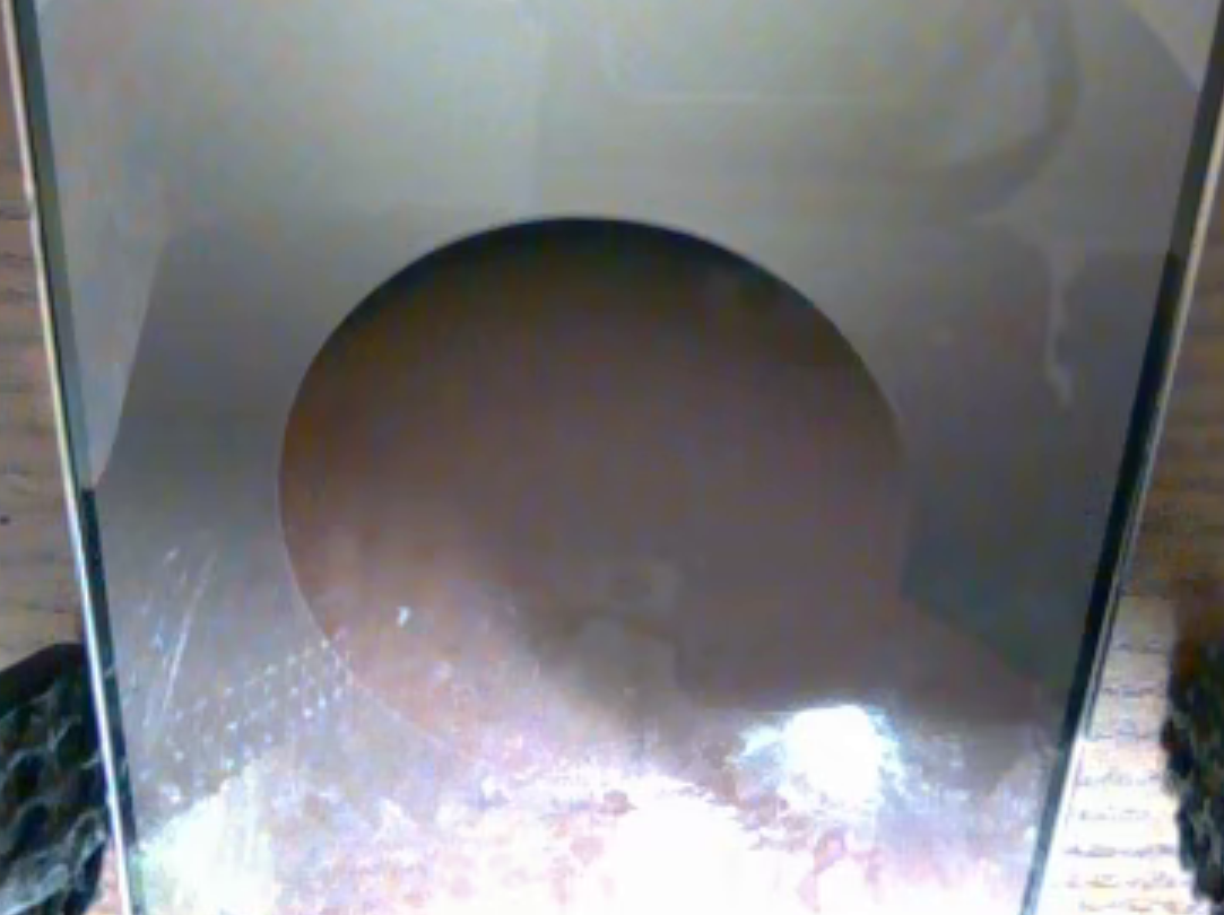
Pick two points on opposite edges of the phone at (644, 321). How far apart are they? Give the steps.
Physical span ≈ 8.3 cm
Edges: (49, 321), (1181, 321)
Span in pixels = 1181 - 49 = 1132 px
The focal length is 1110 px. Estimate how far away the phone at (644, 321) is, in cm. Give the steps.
Depth = focal length · physical span / span in pixels = 1110 · 8.3 / 1132 = 8.1 cm
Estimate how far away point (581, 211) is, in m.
0.08
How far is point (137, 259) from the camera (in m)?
0.08
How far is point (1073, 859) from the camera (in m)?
0.10
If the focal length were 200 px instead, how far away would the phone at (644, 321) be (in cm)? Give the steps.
Depth = focal length · physical span / span in pixels = 200 · 8.3 / 1132 = 1.5 cm
